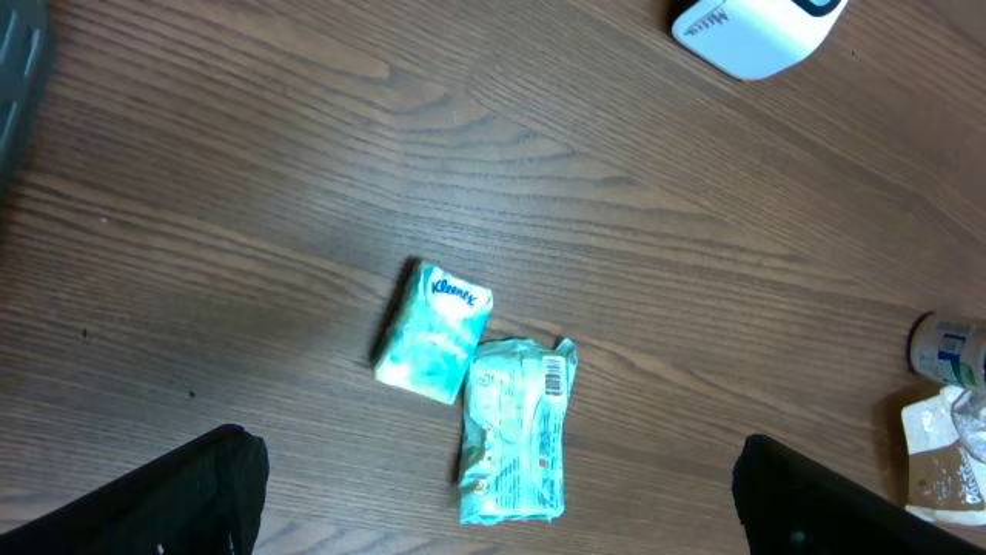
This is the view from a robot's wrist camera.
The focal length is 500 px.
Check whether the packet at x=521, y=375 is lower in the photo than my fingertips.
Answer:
No.
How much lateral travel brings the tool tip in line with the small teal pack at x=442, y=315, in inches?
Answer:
1.2 in to the left, more or less.
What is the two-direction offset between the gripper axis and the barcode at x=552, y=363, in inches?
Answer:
The in-plane displacement from the gripper axis to the barcode at x=552, y=363 amounts to 1.5 in to the right and 4.9 in down.
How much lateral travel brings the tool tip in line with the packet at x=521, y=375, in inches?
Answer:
0.7 in to the right, more or less.
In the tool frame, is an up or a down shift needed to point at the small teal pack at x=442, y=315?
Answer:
For pointing at the small teal pack at x=442, y=315, the required vertical shift in the end effector's frame is down.
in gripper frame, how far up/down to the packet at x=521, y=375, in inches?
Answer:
The up/down move of the end effector in its own frame that lines it up with the packet at x=521, y=375 is 5.0 in down.
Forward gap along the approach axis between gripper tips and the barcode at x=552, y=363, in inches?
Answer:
8.0 in along the approach axis.
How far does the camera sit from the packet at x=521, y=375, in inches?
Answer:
The camera is 12.7 in from the packet at x=521, y=375.
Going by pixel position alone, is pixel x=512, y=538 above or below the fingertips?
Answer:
Pixel x=512, y=538 appears below the fingertips in the picture.
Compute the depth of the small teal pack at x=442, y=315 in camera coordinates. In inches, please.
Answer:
Approximately 11.7 in.
